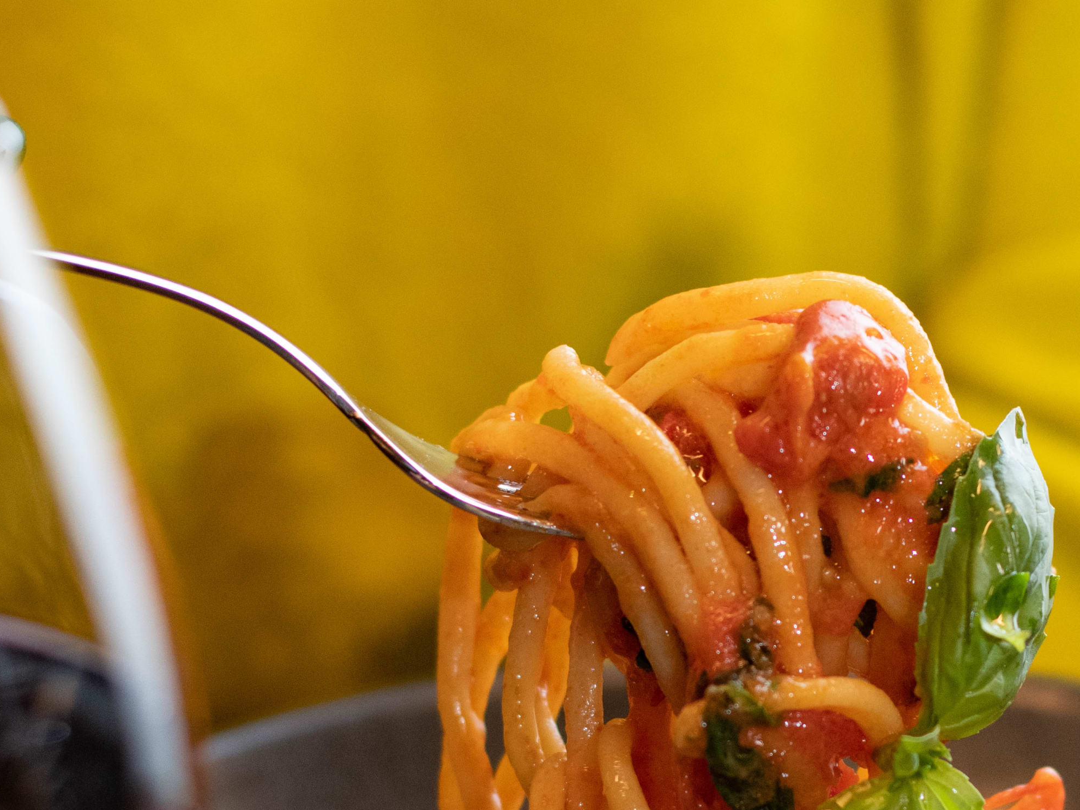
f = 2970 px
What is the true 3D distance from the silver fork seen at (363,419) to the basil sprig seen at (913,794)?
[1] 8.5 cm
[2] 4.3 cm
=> [1]
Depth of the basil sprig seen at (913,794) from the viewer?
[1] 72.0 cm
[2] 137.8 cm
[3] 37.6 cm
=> [3]
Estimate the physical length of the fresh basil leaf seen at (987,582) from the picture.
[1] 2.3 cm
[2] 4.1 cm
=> [2]
